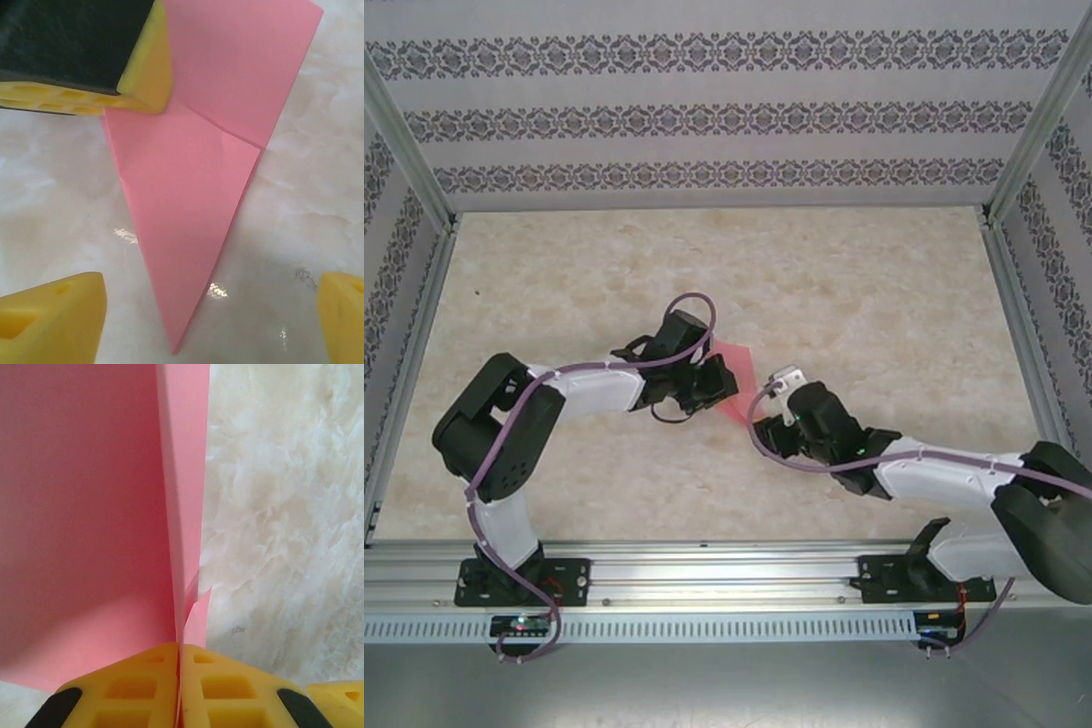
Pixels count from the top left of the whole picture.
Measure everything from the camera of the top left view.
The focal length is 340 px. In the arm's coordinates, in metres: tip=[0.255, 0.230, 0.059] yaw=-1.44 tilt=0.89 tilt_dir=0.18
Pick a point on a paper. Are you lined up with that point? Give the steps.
Paper: pixel (193, 184)
Spot straight below the gripper: (220, 299)
Error right in the picture ≈ -0.011 m
Error up in the picture ≈ 0.051 m
Picture right, in the arm's axes = (cos(yaw), sin(yaw)) = (cos(-1.44), sin(-1.44)) = (0.130, -0.991)
Picture up, in the arm's axes = (-sin(yaw), cos(yaw)) = (0.991, 0.130)
Move = error right * picture right + error up * picture up = -0.011 * (0.130, -0.991) + 0.051 * (0.991, 0.130) = (0.049, 0.018) m
Target = tip + move = (0.255, 0.230) + (0.049, 0.018) = (0.304, 0.248) m
Distance to move = sqrt(0.049^2 + 0.018^2) = 0.052 m
Lined up (within 0.02 m)? 0.052 >= 0.02, so no
